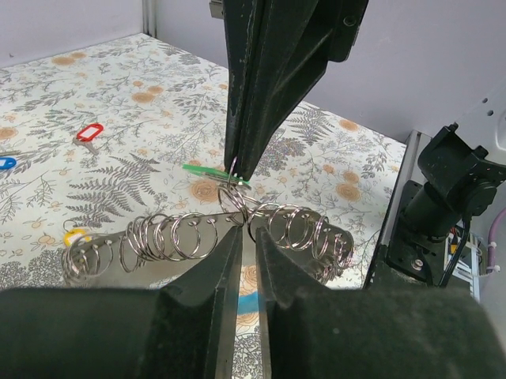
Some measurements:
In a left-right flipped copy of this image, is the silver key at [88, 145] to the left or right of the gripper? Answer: right
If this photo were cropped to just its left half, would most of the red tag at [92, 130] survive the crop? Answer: yes
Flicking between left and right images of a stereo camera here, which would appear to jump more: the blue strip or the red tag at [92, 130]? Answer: the blue strip
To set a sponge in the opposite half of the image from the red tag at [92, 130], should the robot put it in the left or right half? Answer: right
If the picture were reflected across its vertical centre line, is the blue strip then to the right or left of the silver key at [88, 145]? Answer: left
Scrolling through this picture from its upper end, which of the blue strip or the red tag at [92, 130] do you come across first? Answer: the red tag
